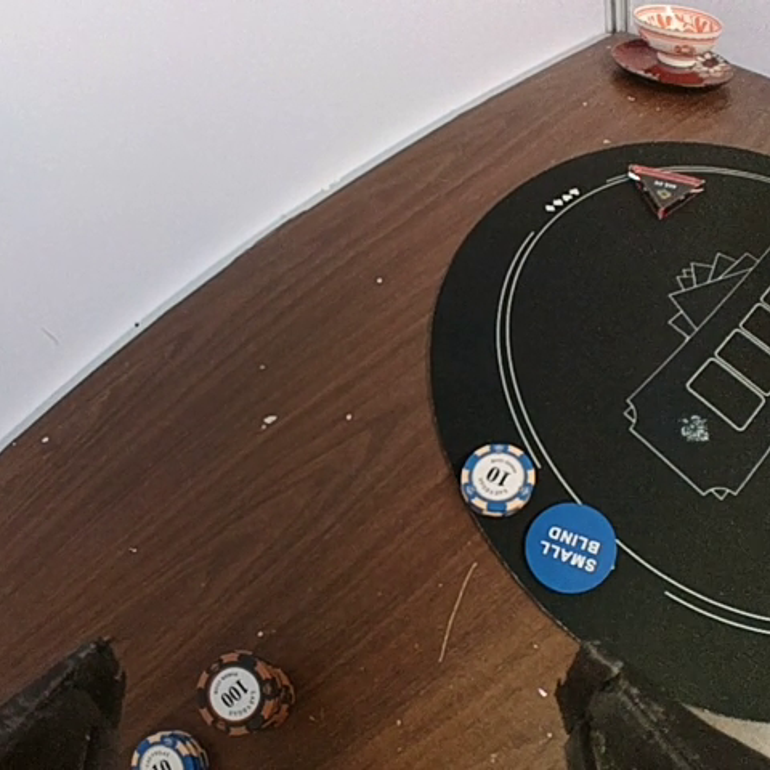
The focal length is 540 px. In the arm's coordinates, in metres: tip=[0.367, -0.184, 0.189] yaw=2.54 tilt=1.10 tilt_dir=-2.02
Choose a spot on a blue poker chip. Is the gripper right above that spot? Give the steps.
Blue poker chip: pixel (498, 477)
Going straight down, the gripper lands at: (441, 724)
Offset right in the picture ≈ 0.041 m
Offset up in the picture ≈ 0.124 m
Picture right, in the arm's axes = (cos(yaw), sin(yaw)) = (cos(2.54), sin(2.54)) = (-0.824, 0.566)
Picture up, in the arm's axes = (-sin(yaw), cos(yaw)) = (-0.566, -0.824)
Move = offset right * picture right + offset up * picture up = 0.041 * (-0.824, 0.566) + 0.124 * (-0.566, -0.824) = (-0.104, -0.079) m
Target = tip + move = (0.367, -0.184) + (-0.104, -0.079) = (0.263, -0.263) m
Length of the move = sqrt((-0.104)^2 + (-0.079)^2) = 0.131 m
Lined up (within 0.02 m)? 0.131 >= 0.02, so no
